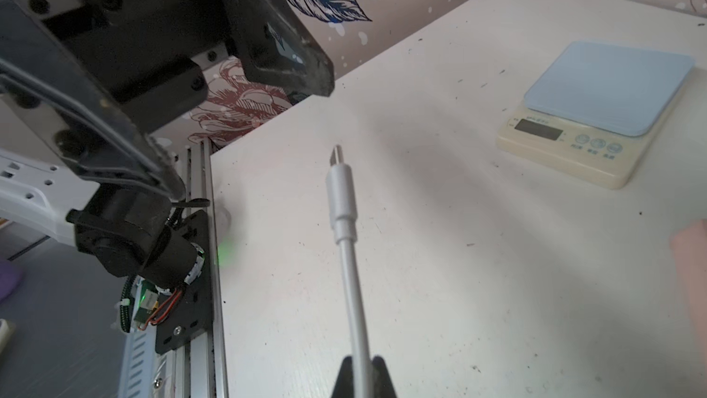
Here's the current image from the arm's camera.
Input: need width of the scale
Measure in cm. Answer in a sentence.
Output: It's about 13.3 cm across.
